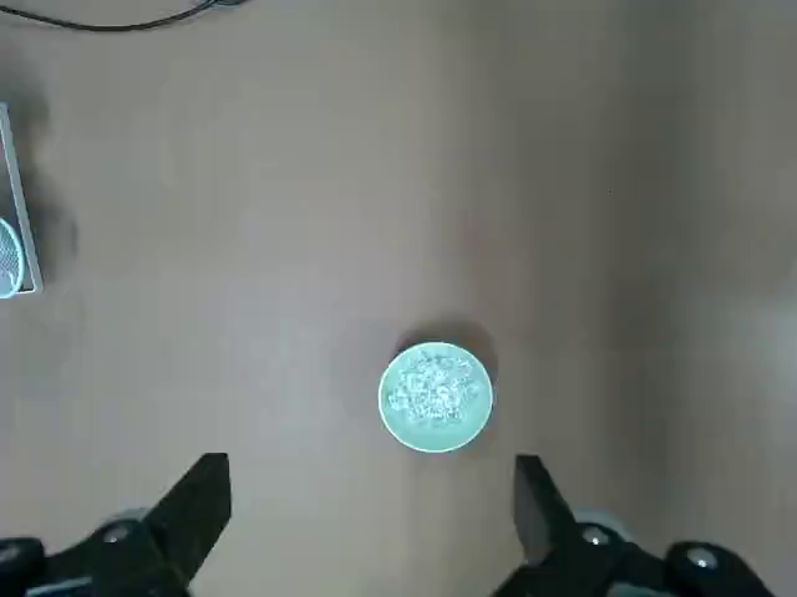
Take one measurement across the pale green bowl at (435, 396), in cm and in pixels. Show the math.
True span ≈ 13.6 cm
Edges: (435, 342), (435, 452)
Span in pixels = 452 − 342 = 110 px
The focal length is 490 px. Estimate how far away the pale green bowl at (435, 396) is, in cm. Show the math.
Distance from the camera = focal length × true span ÷ span in pixels = 490 × 13.6 ÷ 110 = 60.6 cm
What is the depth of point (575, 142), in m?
0.589
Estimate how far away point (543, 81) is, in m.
0.582
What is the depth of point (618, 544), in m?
0.094
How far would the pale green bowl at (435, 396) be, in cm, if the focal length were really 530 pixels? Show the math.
Distance from the camera = focal length × true span ÷ span in pixels = 530 × 13.6 ÷ 110 = 65.5 cm
